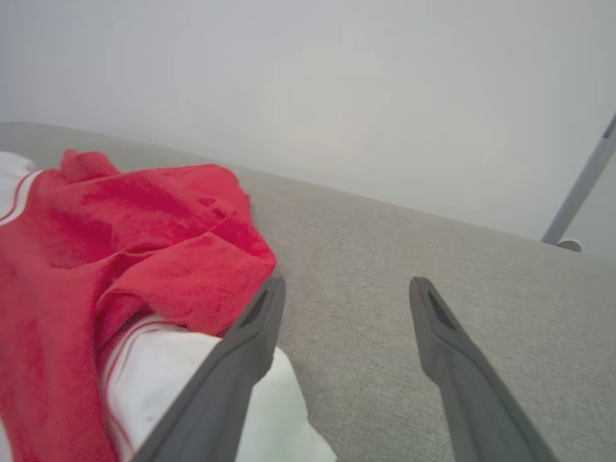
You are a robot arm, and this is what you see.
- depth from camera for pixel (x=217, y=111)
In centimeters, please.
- 60.0 cm
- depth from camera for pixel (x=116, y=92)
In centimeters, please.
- 66.2 cm
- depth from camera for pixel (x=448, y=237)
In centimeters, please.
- 32.6 cm
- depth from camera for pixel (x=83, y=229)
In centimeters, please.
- 24.9 cm
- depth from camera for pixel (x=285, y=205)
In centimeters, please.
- 35.9 cm
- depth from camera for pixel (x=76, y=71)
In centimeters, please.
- 67.3 cm
